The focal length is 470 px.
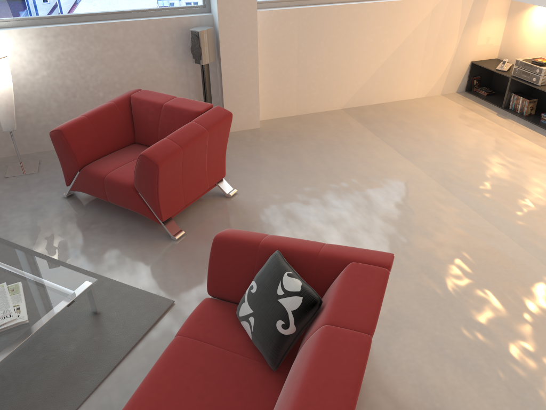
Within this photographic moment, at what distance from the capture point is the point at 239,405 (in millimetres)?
1963

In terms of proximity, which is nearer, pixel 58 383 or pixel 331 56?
pixel 58 383

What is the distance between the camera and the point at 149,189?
339 centimetres

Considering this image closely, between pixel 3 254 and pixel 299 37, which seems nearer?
pixel 3 254

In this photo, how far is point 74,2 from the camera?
173 inches

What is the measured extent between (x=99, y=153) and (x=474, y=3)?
4.69 m

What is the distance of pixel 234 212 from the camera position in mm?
3874

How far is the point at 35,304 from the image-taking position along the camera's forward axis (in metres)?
2.59

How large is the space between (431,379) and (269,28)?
152 inches

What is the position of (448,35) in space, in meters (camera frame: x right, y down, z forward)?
(2.14, -2.07, 5.79)

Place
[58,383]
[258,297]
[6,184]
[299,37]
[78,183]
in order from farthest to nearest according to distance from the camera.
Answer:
[299,37] > [6,184] > [78,183] > [58,383] > [258,297]

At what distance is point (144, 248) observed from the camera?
3.48 m

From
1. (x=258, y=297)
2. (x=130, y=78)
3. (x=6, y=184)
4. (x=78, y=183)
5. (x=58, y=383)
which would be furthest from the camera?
(x=130, y=78)

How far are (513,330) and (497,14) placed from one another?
4.57 meters

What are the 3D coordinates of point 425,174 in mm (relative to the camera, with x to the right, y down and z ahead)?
(1415, -285, 4394)

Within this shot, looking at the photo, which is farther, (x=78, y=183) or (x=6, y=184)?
(x=6, y=184)

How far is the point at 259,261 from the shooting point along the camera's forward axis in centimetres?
236

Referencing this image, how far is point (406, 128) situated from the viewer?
5.29 meters

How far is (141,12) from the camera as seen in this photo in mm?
4619

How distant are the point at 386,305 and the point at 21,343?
6.75 feet

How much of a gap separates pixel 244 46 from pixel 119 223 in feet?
7.40

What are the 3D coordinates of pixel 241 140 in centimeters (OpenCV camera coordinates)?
(-33, -69, 505)

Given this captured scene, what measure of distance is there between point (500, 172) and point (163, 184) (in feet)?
10.1
